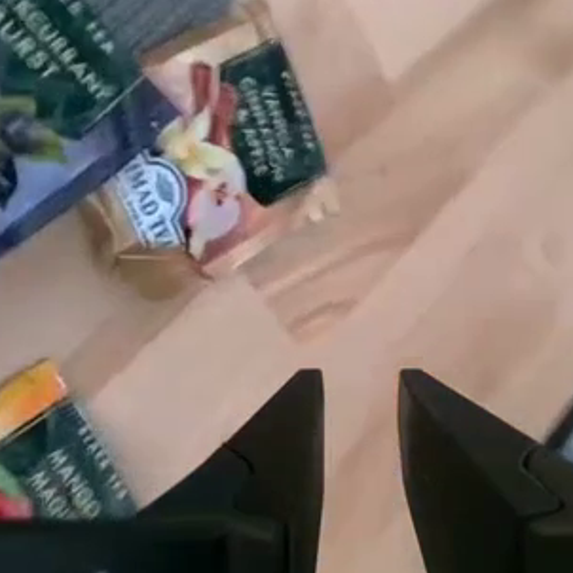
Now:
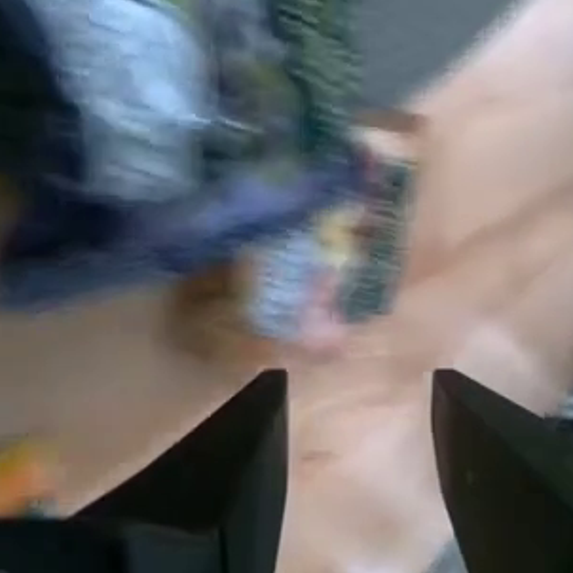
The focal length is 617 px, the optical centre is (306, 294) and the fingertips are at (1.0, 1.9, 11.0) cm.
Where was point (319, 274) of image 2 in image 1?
[189, 186]
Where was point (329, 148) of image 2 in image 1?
[94, 107]
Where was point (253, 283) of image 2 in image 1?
[122, 217]
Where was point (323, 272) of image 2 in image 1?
[192, 183]
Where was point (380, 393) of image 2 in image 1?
[391, 235]
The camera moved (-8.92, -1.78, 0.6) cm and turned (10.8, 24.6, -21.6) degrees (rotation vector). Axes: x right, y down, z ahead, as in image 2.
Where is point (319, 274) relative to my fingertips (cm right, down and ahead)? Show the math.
In image 1: (189, 186)
Lens distortion: small
Corrected for the turn = (189, 186) rotated by (-10.8, -24.6, 21.6) degrees = (-80, 197)
Parallax in x = -80 - 319 = -399 px
Pixels from centre = -80 - 306 = -386 px
Depth = (focal length * move right - pixels from centre * move ahead) / parallax = (617 * (-8.92) - (-386) * 0.6) / (-399) = (-5503.64 - (-231.6)) / (-399) = -5272.04 / (-399) = 13.2 cm
Right of the camera = (x - centre x) * depth / focal length = (319 - 306) * 13.2 / 617 = 0.3 cm
Down from the camera = (y - centre y) * depth / focal length = (274 - 294) * 13.2 / 617 = -0.4 cm
Offset = (right, down, depth) - fingertips = (0.3, -0.4, 13.2) - (1.0, 1.9, 11.0) = (-0.7, -2.3, 2.2) cm
Is that point where the fingertips would close? no
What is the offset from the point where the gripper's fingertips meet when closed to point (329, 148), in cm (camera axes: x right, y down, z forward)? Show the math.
In image 1: (94, 107)
Lens distortion: small
Corrected for the turn = (94, 107) rotated by (-10.8, -24.6, 21.6) degrees = (-156, 65)
Parallax in x = -156 - 329 = -485 px
Pixels from centre = -156 - 306 = -462 px
Depth = (focal length * move right - pixels from centre * move ahead) / parallax = (617 * (-8.92) - (-462) * 0.6) / (-485) = (-5503.64 - (-277.2)) / (-485) = -5226.44 / (-485) = 10.8 cm
Right of the camera = (x - centre x) * depth / focal length = (329 - 306) * 10.8 / 617 = 0.4 cm
Down from the camera = (y - centre y) * depth / focal length = (148 - 294) * 10.8 / 617 = -2.6 cm
Offset = (right, down, depth) - fingertips = (0.4, -2.6, 10.8) - (1.0, 1.9, 11.0) = (-0.6, -4.5, -0.2) cm
Is that point where the fingertips would close? no
